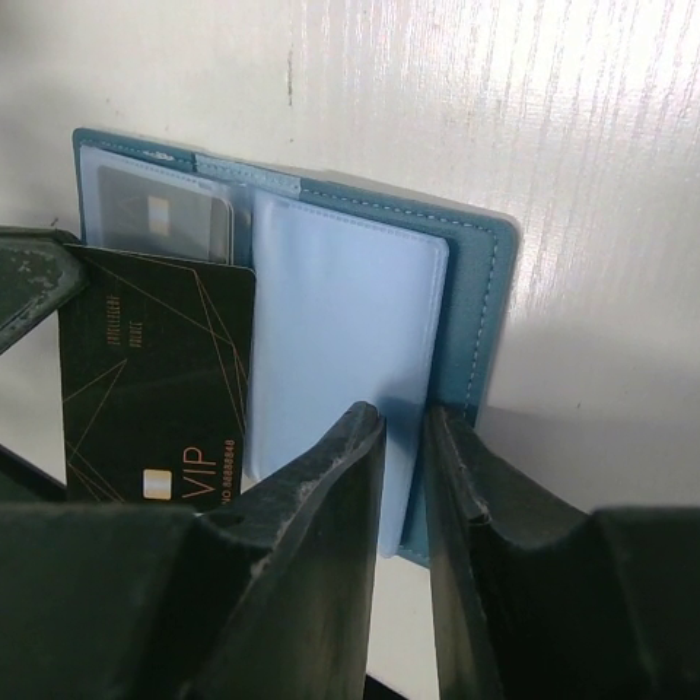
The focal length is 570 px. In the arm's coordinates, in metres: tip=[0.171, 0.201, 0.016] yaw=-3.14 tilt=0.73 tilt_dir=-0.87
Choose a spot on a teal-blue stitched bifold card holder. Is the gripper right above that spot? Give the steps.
Teal-blue stitched bifold card holder: pixel (382, 290)
Spot straight below the gripper: (414, 409)
Error right in the picture: about -0.011 m
Error up in the picture: about 0.031 m
Picture right, in the arm's axes = (cos(yaw), sin(yaw)) = (cos(-3.14), sin(-3.14)) = (-1.000, -0.002)
Picture up, in the arm's axes = (-sin(yaw), cos(yaw)) = (0.002, -1.000)
Move = error right * picture right + error up * picture up = -0.011 * (-1.000, -0.002) + 0.031 * (0.002, -1.000) = (0.011, -0.031) m
Target = tip + move = (0.171, 0.201) + (0.011, -0.031) = (0.182, 0.170) m
Distance to move = sqrt(0.011^2 + (-0.031)^2) = 0.033 m
Lined up (within 0.02 m)? 0.033 >= 0.02, so no
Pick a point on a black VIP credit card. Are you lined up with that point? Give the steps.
Black VIP credit card: pixel (156, 336)
Spot straight below the gripper: (414, 409)
Error right in the picture: about -0.078 m
Error up in the picture: about 0.012 m
Picture right, in the arm's axes = (cos(yaw), sin(yaw)) = (cos(-3.14), sin(-3.14)) = (-1.000, -0.002)
Picture up, in the arm's axes = (-sin(yaw), cos(yaw)) = (0.002, -1.000)
Move = error right * picture right + error up * picture up = -0.078 * (-1.000, -0.002) + 0.012 * (0.002, -1.000) = (0.078, -0.012) m
Target = tip + move = (0.171, 0.201) + (0.078, -0.012) = (0.249, 0.189) m
Distance to move = sqrt(0.078^2 + (-0.012)^2) = 0.079 m
Lined up (within 0.02 m)? 0.079 >= 0.02, so no
